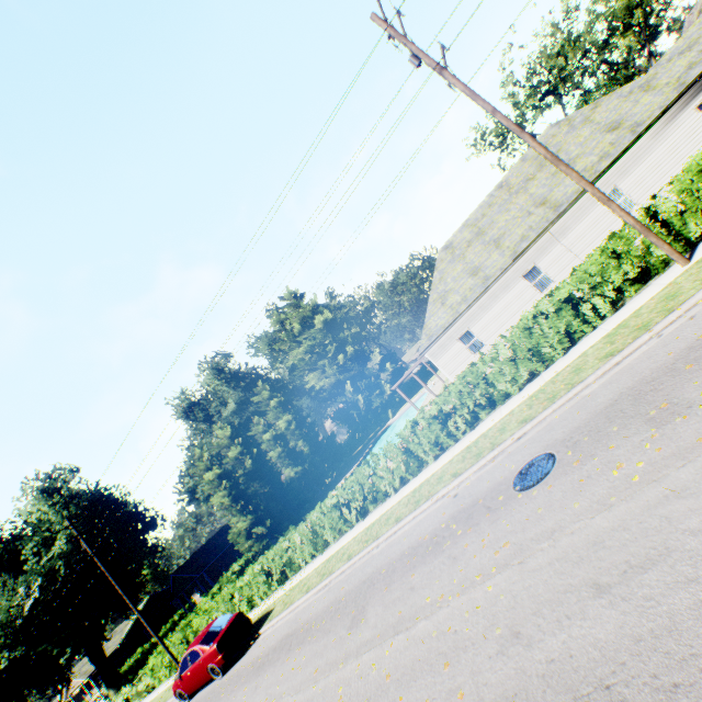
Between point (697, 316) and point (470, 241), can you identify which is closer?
point (697, 316)

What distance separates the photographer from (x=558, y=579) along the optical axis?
476 centimetres

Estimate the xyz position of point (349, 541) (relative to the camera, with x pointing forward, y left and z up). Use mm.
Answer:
(14516, 68, -7870)

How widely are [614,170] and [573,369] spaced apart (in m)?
14.0

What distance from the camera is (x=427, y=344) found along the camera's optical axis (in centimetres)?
2234

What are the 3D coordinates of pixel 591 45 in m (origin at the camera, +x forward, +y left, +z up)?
(31.84, -21.84, 27.71)

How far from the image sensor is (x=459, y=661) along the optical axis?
5008 millimetres

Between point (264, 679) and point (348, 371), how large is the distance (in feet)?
136

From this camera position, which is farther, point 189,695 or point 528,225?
point 528,225

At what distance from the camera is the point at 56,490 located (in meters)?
35.0

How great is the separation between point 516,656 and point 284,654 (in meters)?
9.17

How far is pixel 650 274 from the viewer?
34.4ft

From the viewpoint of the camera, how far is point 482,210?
2406 cm

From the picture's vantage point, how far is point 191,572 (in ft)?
126

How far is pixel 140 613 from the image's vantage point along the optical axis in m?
21.6

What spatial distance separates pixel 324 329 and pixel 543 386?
4199 centimetres

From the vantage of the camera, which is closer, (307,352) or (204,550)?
(204,550)

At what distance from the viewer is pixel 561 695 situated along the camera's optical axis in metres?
3.60

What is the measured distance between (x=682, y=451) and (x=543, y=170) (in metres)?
21.4

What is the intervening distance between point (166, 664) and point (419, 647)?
1047 inches

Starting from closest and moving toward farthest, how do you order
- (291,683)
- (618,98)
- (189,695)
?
(291,683) → (189,695) → (618,98)

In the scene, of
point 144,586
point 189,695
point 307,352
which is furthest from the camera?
point 307,352

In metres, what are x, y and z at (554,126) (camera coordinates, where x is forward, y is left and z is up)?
(21.92, -12.71, 14.01)
